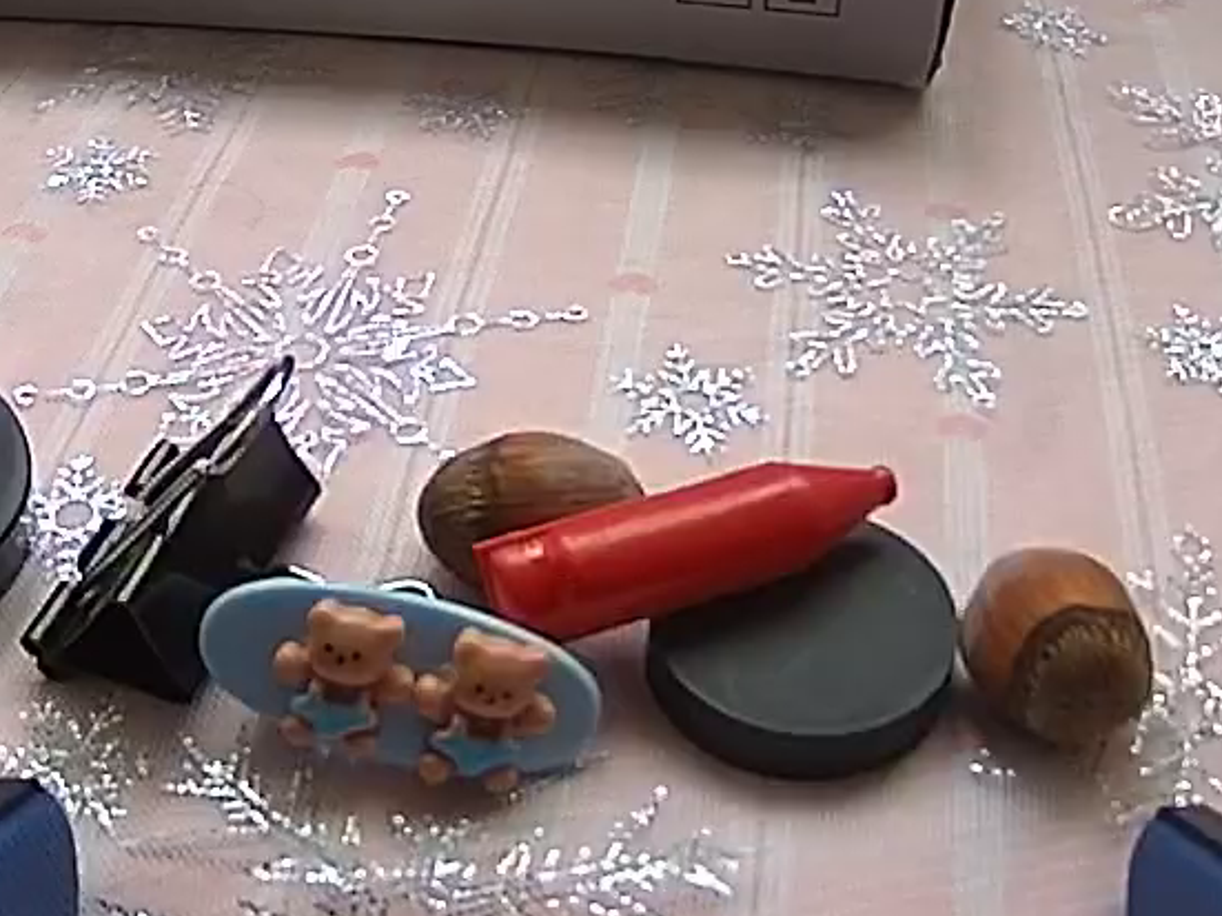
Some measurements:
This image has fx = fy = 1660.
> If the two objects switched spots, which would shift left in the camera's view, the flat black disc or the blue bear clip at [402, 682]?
The flat black disc.
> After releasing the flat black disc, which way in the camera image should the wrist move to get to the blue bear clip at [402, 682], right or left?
Left.
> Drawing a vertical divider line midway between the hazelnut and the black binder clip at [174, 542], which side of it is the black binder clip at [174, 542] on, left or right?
Left.
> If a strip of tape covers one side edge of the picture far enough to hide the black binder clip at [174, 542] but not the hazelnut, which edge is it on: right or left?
Left.
